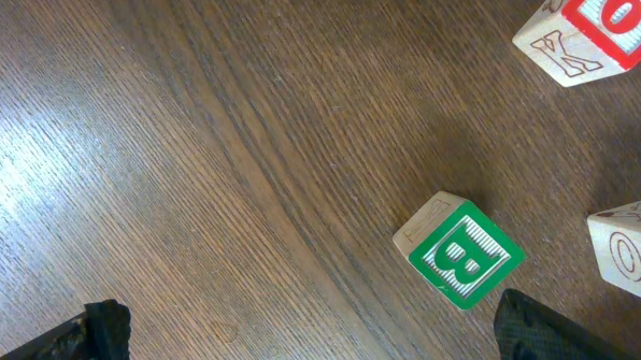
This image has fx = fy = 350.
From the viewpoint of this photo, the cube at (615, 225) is 0.130 m away.
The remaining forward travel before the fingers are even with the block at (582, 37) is 0.052 m.
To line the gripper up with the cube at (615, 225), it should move 0.119 m to the right and 0.004 m up.
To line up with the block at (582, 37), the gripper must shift right.
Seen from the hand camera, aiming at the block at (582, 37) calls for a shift up.
